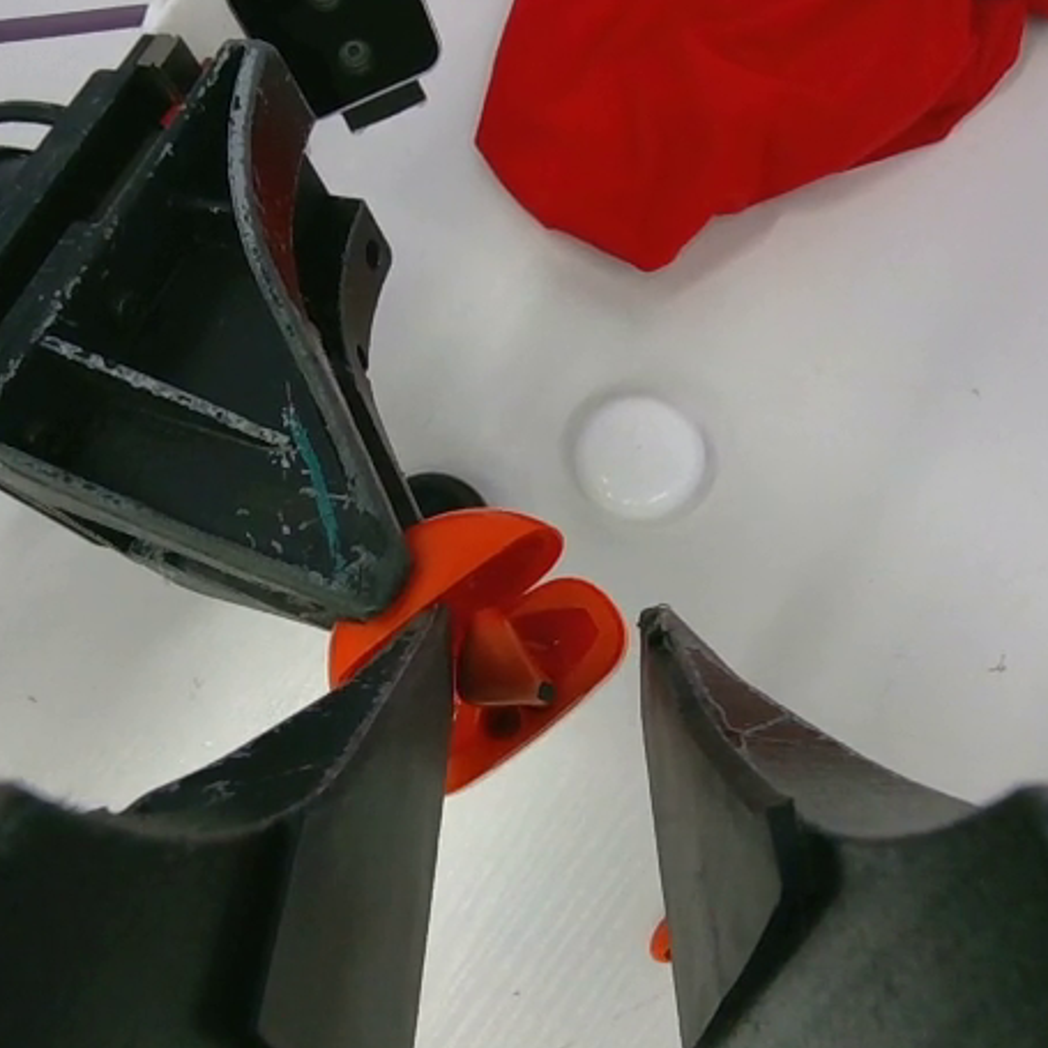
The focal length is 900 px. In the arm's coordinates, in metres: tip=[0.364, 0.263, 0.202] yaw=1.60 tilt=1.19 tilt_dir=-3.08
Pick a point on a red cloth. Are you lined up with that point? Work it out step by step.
Red cloth: pixel (662, 100)
Going straight down, the gripper lands at: (551, 635)
Error right in the image ≈ 0.034 m
Error up in the image ≈ 0.235 m
Image right, in the arm's axes = (cos(yaw), sin(yaw)) = (cos(1.60), sin(1.60)) = (-0.029, 1.000)
Image up, in the arm's axes = (-sin(yaw), cos(yaw)) = (-1.000, -0.029)
Move = error right * image right + error up * image up = 0.034 * (-0.029, 1.000) + 0.235 * (-1.000, -0.029) = (-0.236, 0.027) m
Goal = tip + move = (0.364, 0.263) + (-0.236, 0.027) = (0.128, 0.290) m
Length of the move = sqrt((-0.236)^2 + 0.027^2) = 0.238 m
Lined up (within 0.02 m)? 0.238 >= 0.02, so no
